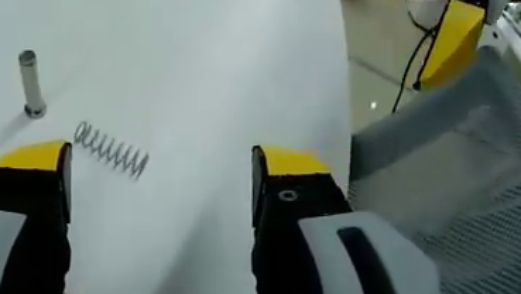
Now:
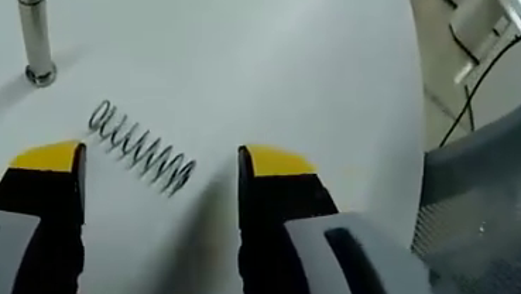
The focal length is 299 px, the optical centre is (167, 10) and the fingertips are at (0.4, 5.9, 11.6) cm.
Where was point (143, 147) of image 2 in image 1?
[111, 150]
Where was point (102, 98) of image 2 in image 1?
[81, 119]
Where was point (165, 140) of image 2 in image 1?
[127, 144]
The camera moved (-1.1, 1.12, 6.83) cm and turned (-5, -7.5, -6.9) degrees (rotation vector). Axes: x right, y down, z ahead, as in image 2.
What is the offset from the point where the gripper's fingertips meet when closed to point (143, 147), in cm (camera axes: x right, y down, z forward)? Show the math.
In image 1: (111, 150)
Lens distortion: too large to triangulate
Depth by eye ≈ 13.0 cm
Right of the camera ≈ -1.1 cm
Down from the camera ≈ 6.5 cm
Offset = (right, down, depth) - fingertips = (-1.1, 6.5, 13.0) - (0.4, 5.9, 11.6) = (-1.5, 0.6, 1.4) cm
Between the fingers? maybe
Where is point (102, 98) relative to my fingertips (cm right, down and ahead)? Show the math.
In image 1: (81, 119)
Lens distortion: too large to triangulate
Depth by eye ≈ 14.5 cm
Right of the camera ≈ -3.3 cm
Down from the camera ≈ 4.5 cm
Offset = (right, down, depth) - fingertips = (-3.3, 4.5, 14.5) - (0.4, 5.9, 11.6) = (-3.7, -1.4, 2.9) cm
Between the fingers? no
